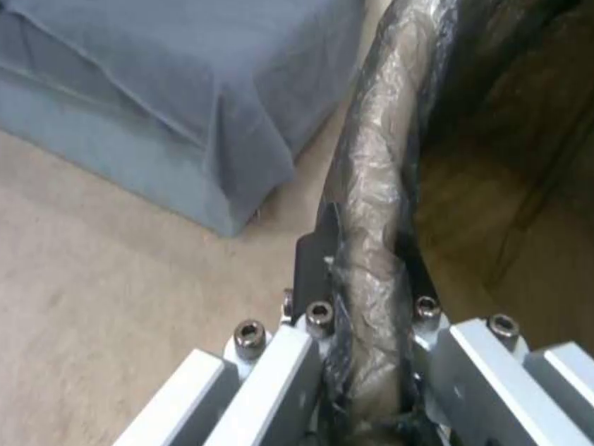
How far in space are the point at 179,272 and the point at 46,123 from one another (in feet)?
1.597

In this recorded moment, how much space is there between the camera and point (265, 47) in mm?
594

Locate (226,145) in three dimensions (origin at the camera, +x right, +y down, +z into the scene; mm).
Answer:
(-114, -94, 569)

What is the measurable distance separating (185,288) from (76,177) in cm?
42.9

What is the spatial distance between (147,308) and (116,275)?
0.099 meters

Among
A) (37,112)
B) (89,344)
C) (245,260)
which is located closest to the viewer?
(89,344)

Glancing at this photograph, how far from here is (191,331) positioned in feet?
1.942

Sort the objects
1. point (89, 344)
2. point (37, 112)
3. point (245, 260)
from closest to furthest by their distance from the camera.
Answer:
point (89, 344)
point (245, 260)
point (37, 112)

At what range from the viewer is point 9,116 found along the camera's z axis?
3.010 feet

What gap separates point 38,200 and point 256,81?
23.31 inches

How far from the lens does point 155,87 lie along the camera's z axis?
58.4 cm

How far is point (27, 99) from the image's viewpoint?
2.742ft

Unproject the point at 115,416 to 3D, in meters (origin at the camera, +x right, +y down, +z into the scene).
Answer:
(-0.263, 0.211, 0.500)

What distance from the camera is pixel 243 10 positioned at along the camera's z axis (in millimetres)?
680

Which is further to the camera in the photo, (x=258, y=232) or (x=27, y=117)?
(x=27, y=117)

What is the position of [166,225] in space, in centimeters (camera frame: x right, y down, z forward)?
(-28.0, 0.5, 75.4)

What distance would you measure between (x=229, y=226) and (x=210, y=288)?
0.110 m

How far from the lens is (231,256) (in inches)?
27.50

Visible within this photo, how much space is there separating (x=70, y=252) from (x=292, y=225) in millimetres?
450

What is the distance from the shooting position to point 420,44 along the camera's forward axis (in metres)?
0.128

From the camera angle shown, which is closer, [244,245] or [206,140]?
[206,140]

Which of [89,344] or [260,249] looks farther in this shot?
[260,249]

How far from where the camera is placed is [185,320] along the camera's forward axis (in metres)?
0.604
